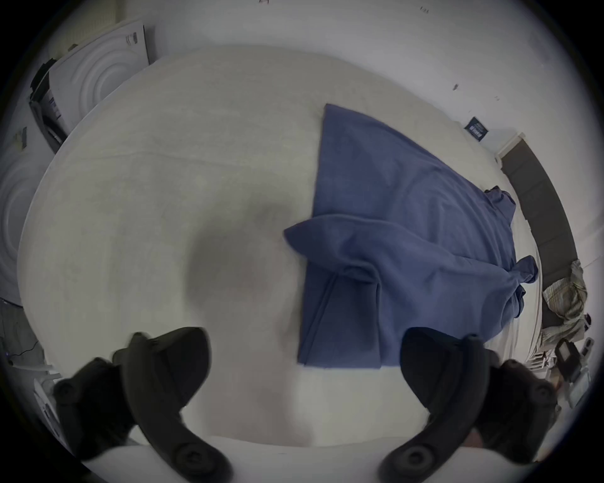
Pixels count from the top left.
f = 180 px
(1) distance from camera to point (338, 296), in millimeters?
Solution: 149 mm
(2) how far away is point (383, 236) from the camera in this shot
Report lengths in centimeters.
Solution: 16.3 cm
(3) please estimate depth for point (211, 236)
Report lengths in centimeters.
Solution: 14.3 cm
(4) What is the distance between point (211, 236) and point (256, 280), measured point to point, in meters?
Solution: 0.055 m
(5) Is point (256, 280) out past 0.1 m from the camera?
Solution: yes
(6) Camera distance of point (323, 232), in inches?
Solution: 6.2 in
